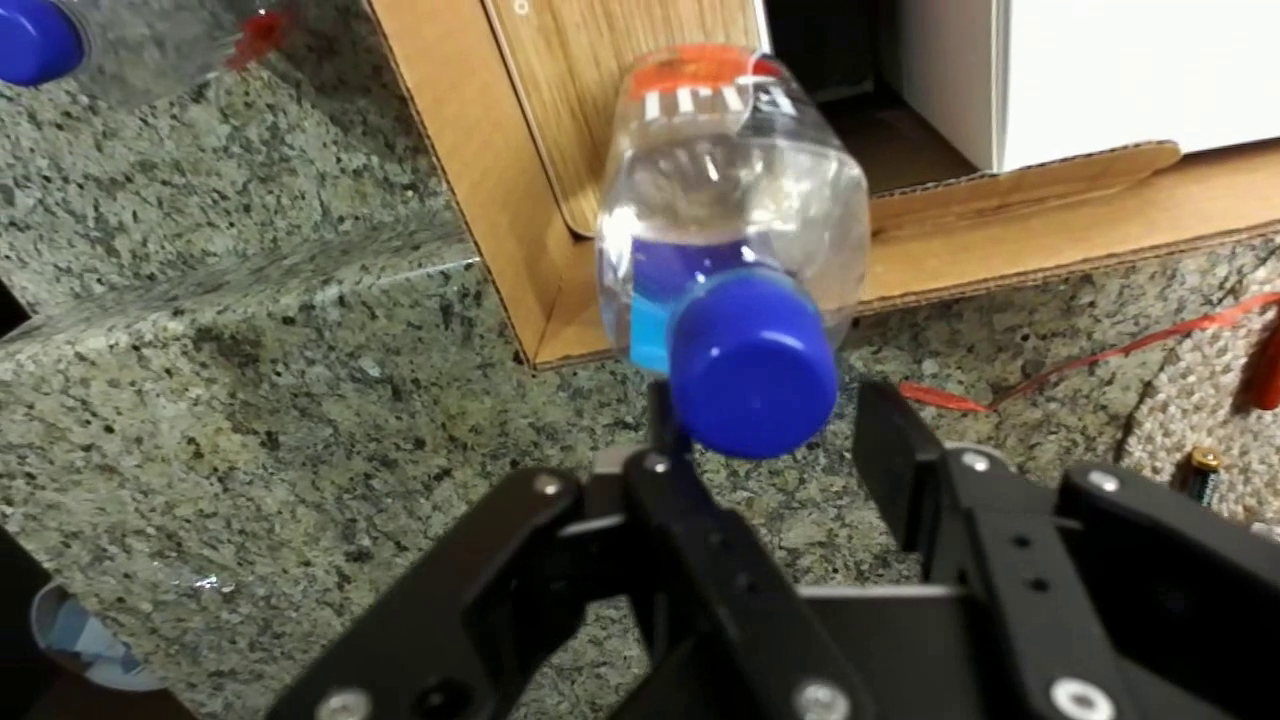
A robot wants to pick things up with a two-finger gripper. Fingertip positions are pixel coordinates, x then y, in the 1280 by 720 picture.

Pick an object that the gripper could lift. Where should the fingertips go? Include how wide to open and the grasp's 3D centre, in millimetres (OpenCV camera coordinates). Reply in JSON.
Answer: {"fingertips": [[1160, 480], [1237, 438]], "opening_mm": 44, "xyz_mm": [314, 56, 417]}

